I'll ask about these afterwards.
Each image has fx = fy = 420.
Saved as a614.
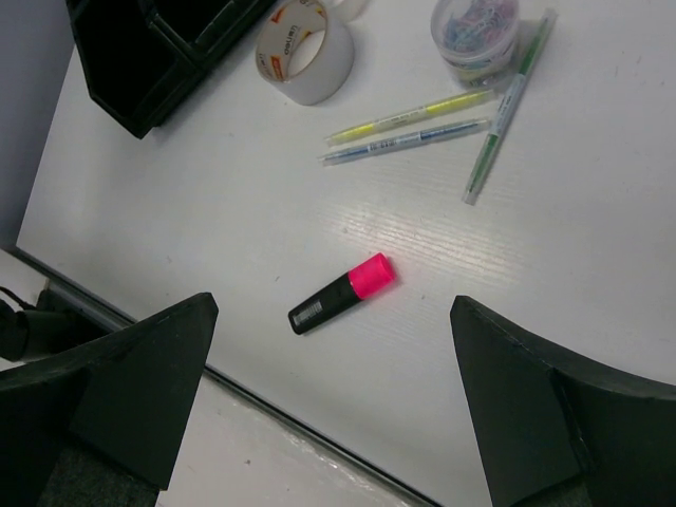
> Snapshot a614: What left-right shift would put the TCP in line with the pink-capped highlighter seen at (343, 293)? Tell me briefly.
Should be 0.2 cm to the right.
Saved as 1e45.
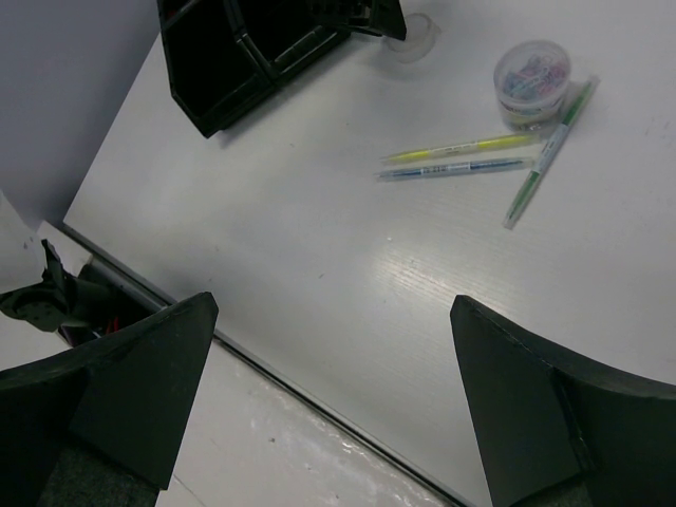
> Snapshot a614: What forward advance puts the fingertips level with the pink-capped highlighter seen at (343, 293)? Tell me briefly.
Estimated 11.1 cm.
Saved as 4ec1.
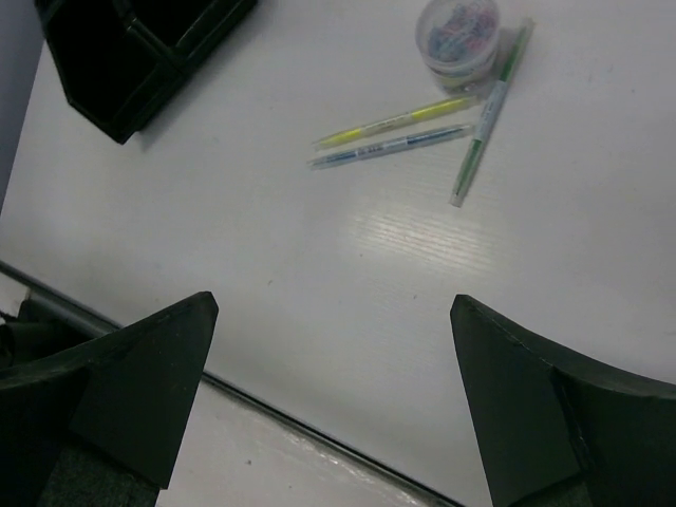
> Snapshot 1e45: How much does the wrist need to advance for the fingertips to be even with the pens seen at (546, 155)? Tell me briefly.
21.0 cm from the fingertips.
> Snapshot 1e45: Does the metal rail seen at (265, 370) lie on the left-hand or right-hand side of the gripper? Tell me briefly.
Left for the metal rail seen at (265, 370).
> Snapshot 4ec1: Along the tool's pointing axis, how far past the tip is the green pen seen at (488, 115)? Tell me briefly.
Approx. 20.6 cm.
